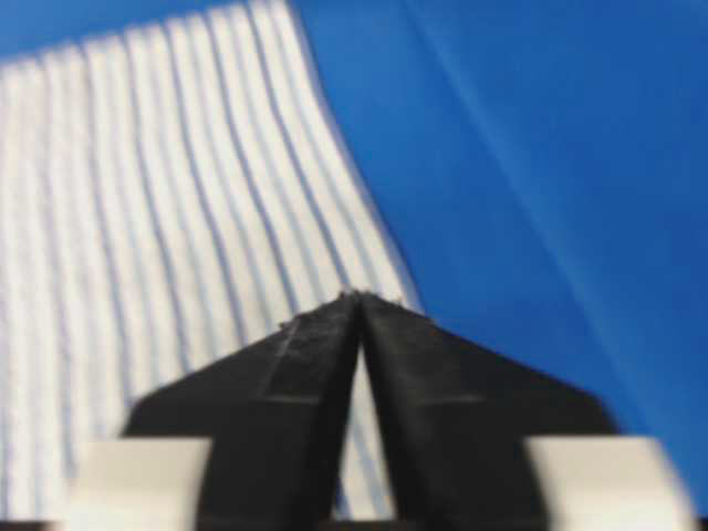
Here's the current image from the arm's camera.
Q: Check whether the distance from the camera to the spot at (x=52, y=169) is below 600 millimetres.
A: yes
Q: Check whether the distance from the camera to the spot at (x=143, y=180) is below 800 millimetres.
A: yes
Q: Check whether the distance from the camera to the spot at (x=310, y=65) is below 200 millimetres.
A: no
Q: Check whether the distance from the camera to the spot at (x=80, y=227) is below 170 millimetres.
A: no
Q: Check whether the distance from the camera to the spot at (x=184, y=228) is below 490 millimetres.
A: yes
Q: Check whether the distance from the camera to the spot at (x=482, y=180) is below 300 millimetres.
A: no
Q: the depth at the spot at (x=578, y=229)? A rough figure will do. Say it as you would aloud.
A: three hundred sixty-three millimetres
